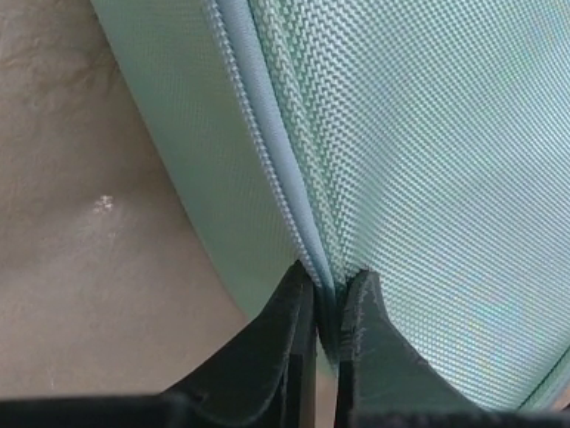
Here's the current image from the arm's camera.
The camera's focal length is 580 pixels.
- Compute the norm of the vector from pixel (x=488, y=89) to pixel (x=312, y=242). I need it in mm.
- 64 millimeters
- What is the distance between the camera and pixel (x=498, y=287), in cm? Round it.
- 17 centimeters
